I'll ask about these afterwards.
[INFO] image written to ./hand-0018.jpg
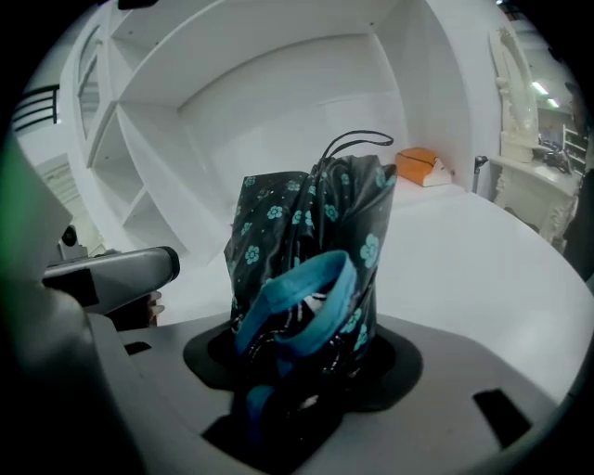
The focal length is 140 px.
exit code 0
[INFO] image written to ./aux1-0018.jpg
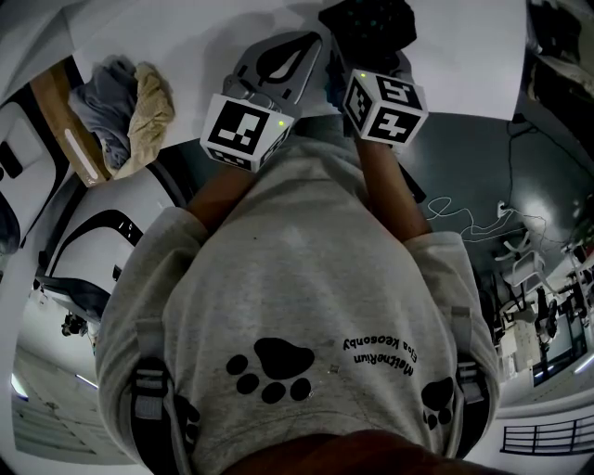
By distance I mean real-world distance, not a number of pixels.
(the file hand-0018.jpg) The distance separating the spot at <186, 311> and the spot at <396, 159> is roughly 71 centimetres.
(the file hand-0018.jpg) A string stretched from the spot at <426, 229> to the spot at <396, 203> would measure 10 centimetres.
